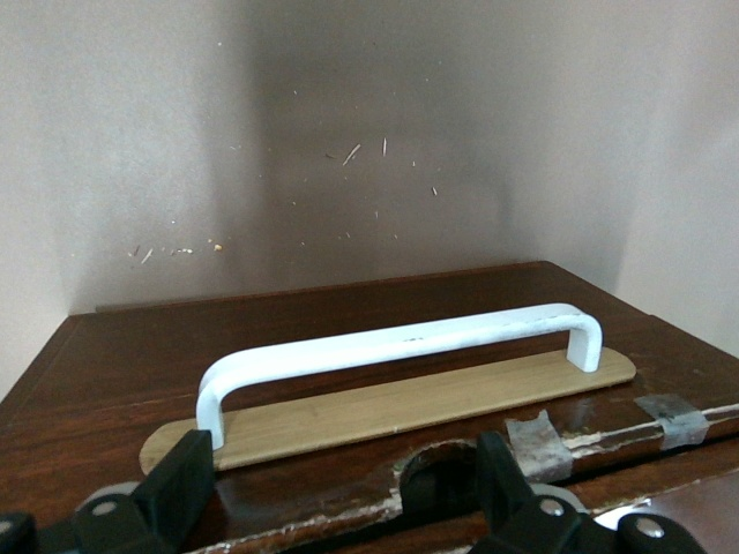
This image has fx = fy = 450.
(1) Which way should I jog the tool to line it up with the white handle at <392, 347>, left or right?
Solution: right
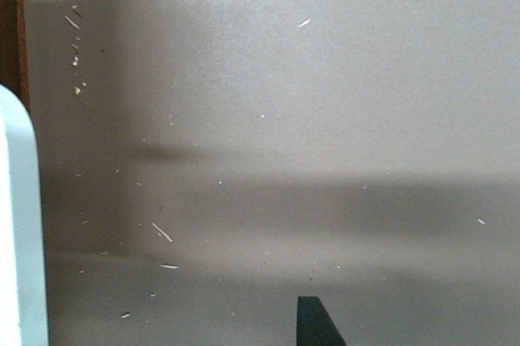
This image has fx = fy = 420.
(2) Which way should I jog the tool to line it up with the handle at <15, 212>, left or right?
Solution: left
